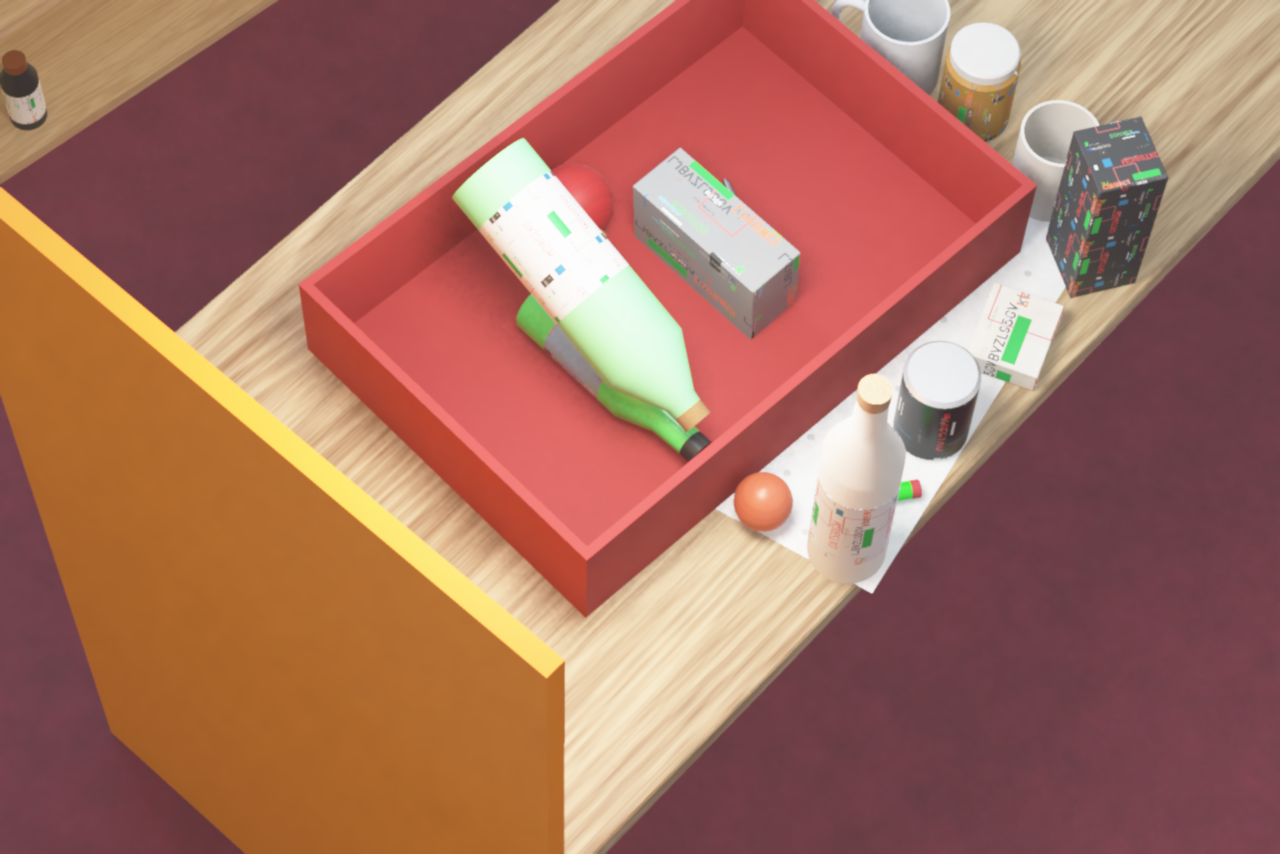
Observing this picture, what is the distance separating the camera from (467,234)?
2981 millimetres

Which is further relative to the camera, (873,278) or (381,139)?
(381,139)

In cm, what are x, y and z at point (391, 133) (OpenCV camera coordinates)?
(-32.3, -38.2, 386.0)

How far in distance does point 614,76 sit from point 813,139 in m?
0.223

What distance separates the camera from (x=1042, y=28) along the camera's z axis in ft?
10.281

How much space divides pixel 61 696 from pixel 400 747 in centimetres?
97.1

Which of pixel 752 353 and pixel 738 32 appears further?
pixel 738 32

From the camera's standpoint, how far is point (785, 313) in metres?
2.949

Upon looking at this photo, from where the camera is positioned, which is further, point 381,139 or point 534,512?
point 381,139

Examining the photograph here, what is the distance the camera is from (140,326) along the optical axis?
2.336m

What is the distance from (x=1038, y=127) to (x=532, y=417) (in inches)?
23.46

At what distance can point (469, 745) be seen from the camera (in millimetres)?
2454

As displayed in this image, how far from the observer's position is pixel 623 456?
2865mm

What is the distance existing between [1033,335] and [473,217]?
567mm

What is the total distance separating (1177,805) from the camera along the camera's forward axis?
3425mm

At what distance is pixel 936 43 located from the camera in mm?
3003

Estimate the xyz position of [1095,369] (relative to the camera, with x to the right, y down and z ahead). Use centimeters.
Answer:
(56.9, -7.2, 371.0)

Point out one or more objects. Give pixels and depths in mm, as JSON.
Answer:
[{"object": "can", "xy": [937, 400], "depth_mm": 2780}, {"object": "ball", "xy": [763, 501], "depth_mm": 2787}]
